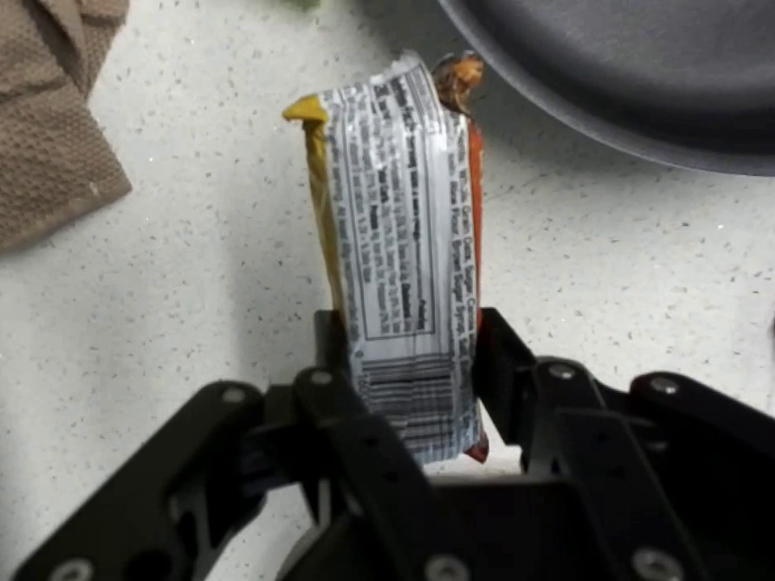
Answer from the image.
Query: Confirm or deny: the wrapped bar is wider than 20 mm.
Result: Yes
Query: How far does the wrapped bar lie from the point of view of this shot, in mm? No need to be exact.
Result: Seen from the camera, the wrapped bar lies at a depth of 145 mm.
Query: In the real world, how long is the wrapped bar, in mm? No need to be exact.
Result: Measured along its longest side, the wrapped bar is about 103 mm.
